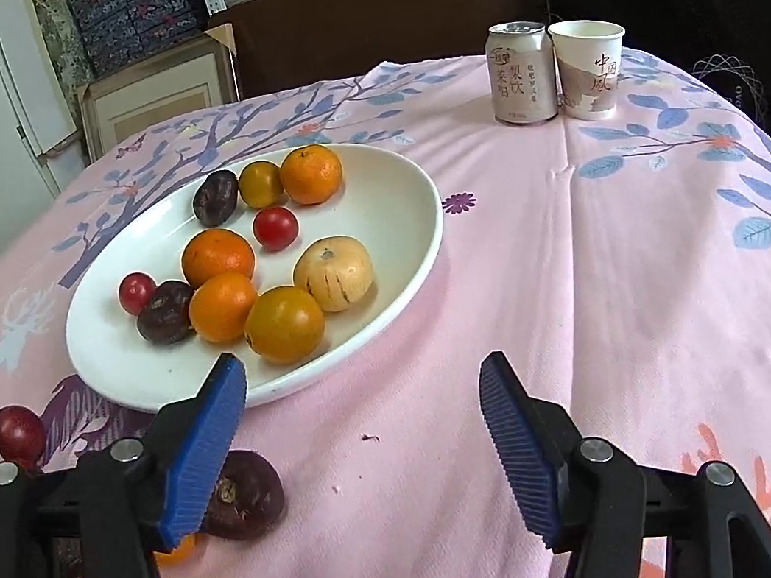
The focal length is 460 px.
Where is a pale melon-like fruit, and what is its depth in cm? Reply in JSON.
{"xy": [333, 263], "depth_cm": 22.9}
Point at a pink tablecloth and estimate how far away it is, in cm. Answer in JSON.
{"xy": [656, 295], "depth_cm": 19.5}
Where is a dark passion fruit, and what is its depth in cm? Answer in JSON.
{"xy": [244, 495], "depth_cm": 15.6}
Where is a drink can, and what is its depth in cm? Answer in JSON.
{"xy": [523, 71], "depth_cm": 36.6}
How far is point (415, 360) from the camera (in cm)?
21.5
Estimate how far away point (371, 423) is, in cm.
19.1
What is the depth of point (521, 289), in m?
0.233
